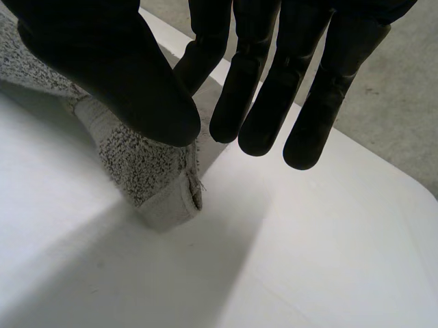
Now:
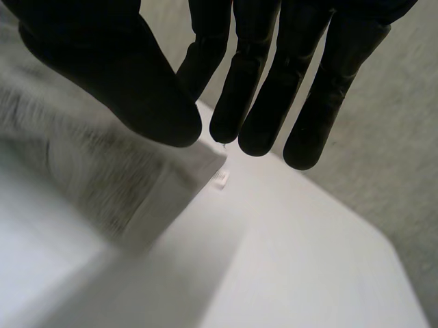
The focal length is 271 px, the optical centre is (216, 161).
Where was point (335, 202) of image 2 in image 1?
[369, 153]
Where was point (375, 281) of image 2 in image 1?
[420, 223]
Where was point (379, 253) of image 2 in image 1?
[420, 200]
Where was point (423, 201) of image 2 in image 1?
out of view
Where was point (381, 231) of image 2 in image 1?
[419, 182]
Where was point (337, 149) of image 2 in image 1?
[372, 98]
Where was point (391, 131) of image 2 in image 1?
[434, 72]
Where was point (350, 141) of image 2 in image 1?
[386, 87]
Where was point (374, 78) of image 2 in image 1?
[415, 13]
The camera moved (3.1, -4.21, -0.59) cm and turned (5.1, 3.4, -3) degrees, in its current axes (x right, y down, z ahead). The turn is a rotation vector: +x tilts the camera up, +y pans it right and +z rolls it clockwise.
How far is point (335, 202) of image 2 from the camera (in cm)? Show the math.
In image 1: (369, 153)
Lens distortion: small
Corrected for the turn = (369, 153) rotated by (-5.1, -3.4, 3) degrees = (348, 184)
Parallax in y = 184 - 202 = -18 px
Pixels from centre = 184 - 161 = 23 px
Depth = (focal length × move down - pixels from centre × move ahead) / parallax = (271 × (-4.21) - 23 × (-0.59)) / (-18) = (-1140.91 - (-13.57)) / (-18) = -1127.34 / (-18) = 62.6 cm
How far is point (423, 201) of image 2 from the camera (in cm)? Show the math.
In image 1: out of view, so can't triangulate
Depth by eye ≈ 59.3 cm
